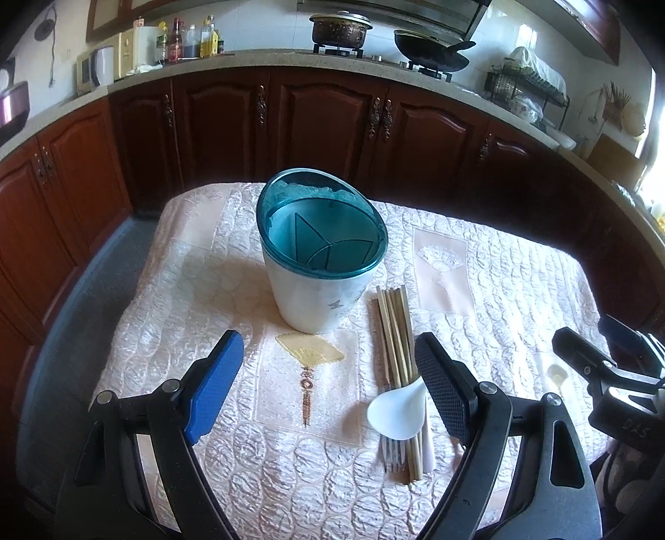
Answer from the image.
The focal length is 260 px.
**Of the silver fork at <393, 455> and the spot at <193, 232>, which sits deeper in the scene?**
the spot at <193, 232>

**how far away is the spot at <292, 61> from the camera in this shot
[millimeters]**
602 mm

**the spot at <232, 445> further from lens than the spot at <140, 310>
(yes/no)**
no

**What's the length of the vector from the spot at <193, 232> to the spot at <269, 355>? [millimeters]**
198 mm

